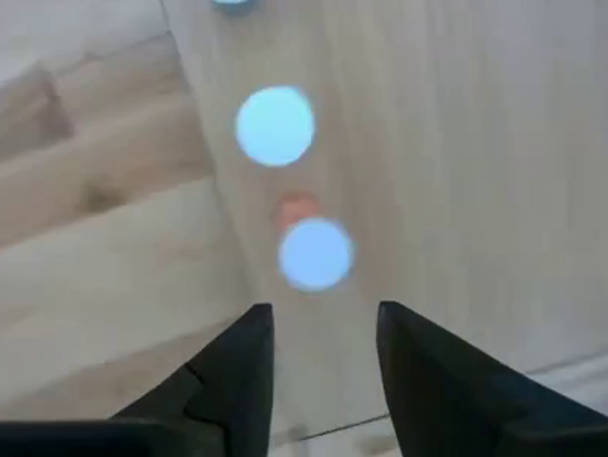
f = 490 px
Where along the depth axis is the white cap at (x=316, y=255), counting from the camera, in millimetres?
~171 mm

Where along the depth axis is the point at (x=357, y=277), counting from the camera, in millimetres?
~251 mm

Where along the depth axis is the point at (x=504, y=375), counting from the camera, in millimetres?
~71 mm

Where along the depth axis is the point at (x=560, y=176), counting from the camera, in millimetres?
~247 mm

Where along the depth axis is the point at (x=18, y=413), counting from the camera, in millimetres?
~300 mm

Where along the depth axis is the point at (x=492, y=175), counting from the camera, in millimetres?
~244 mm

